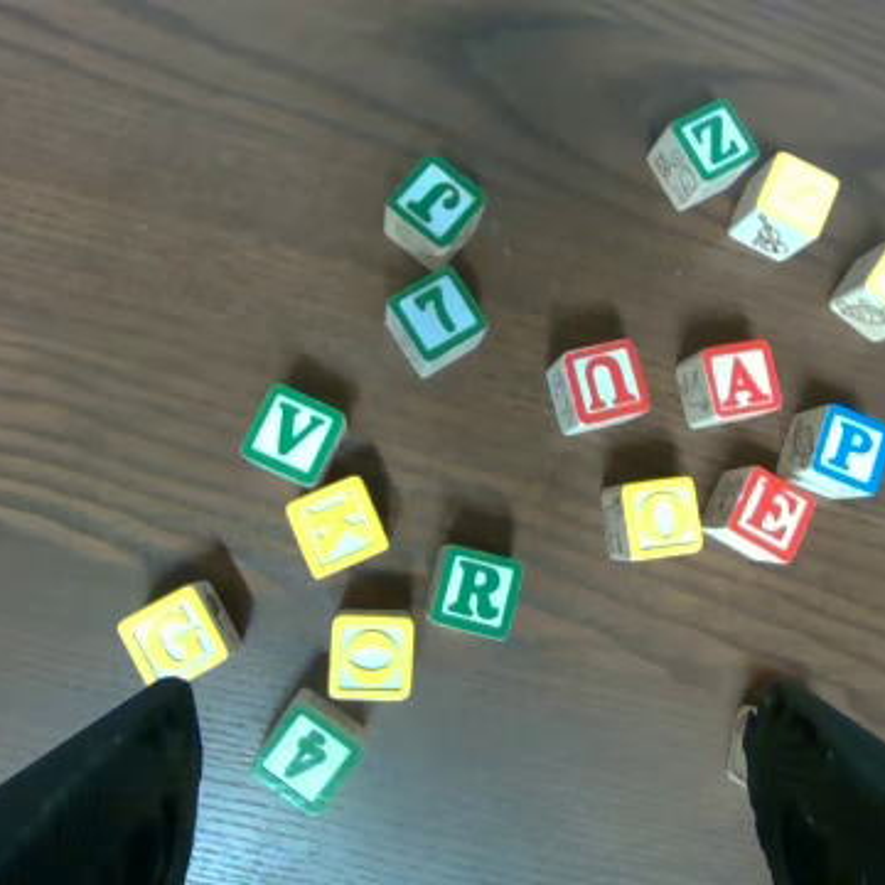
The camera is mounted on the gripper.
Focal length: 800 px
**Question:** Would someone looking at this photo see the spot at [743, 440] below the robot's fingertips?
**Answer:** no

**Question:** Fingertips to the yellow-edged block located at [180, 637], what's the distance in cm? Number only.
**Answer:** 21.8

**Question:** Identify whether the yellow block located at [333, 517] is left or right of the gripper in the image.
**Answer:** left

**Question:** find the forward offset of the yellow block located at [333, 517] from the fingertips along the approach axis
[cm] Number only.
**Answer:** 18.3

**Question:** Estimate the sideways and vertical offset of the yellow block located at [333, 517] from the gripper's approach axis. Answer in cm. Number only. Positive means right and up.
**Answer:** [-5.0, -8.3]

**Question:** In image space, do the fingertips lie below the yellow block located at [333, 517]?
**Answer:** yes

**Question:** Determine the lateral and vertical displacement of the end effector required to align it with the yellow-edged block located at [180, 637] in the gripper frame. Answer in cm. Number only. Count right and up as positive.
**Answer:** [-10.2, -11.5]

